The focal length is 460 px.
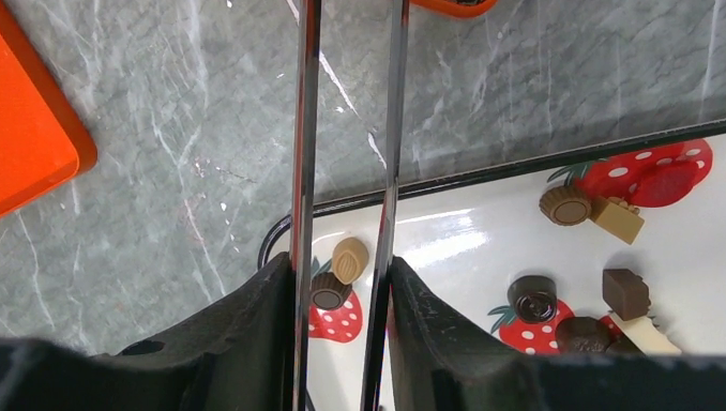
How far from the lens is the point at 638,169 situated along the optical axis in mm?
240

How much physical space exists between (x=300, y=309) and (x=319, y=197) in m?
0.152

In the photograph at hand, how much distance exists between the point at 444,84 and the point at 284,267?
6.13 inches

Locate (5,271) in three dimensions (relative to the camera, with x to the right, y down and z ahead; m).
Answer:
(-0.255, 0.047, 0.325)

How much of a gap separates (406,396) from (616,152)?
19.5 centimetres

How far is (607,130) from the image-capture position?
24.1 centimetres

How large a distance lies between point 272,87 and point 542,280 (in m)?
0.190

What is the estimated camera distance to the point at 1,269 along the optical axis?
0.324 metres

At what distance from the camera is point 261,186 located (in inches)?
10.91

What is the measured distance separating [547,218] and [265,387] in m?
0.206

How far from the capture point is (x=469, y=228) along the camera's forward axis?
26.6 centimetres

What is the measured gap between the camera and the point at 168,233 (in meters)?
0.297

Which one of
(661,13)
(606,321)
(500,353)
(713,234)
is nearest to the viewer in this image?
(500,353)

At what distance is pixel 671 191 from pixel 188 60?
26.5 centimetres

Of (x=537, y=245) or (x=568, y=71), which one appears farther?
(x=537, y=245)

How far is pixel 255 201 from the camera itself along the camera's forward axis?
28.1 centimetres

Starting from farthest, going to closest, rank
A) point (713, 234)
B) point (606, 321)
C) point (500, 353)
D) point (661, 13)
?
point (606, 321) > point (713, 234) > point (661, 13) > point (500, 353)

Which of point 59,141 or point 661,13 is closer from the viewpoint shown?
point 661,13

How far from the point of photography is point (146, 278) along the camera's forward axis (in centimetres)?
31.2

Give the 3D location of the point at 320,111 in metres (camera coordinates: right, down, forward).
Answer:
(-0.023, -0.052, 0.257)

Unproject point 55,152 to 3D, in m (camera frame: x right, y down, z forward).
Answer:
(-0.191, -0.033, 0.284)

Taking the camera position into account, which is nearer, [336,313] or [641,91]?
[641,91]

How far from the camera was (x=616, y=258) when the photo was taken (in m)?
0.261
